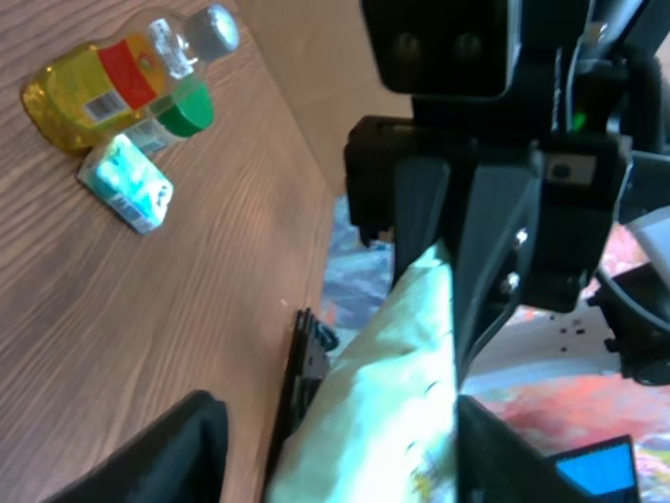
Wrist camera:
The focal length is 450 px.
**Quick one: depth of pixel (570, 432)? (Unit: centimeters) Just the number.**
134.5

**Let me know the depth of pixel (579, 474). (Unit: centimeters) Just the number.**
126.4

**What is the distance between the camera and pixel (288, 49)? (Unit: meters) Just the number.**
0.821

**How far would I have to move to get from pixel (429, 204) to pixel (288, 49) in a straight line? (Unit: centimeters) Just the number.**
76.6

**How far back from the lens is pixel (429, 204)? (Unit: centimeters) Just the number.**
15.0

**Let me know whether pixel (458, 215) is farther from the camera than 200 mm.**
No.

